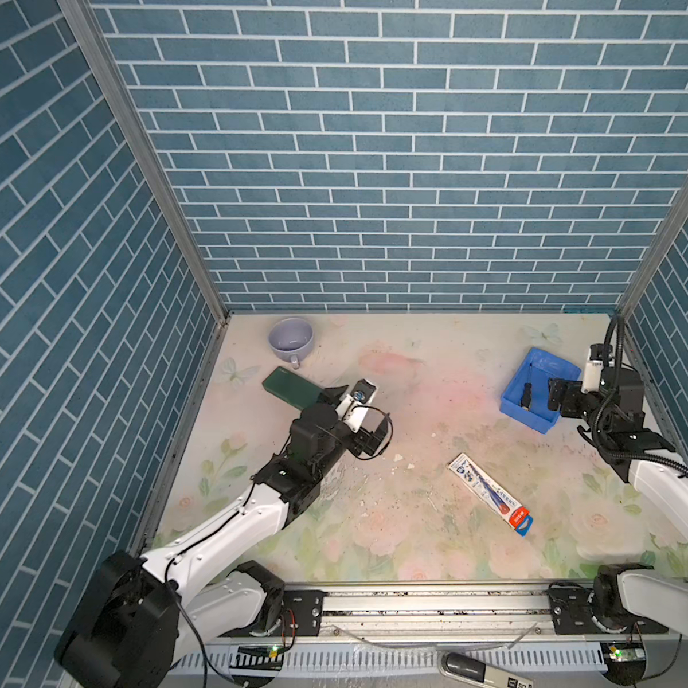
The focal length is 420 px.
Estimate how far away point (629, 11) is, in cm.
71.9
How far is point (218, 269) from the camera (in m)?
1.158
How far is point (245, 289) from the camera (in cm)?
121.1
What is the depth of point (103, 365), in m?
0.785
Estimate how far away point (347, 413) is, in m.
0.680
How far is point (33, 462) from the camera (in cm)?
63.4
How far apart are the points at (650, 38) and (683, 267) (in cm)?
49.5
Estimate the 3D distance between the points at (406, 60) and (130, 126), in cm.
55.8
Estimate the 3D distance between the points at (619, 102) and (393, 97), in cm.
44.4
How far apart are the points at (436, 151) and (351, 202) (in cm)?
22.7
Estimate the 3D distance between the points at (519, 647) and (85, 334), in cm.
93.0
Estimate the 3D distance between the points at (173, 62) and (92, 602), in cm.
86.3
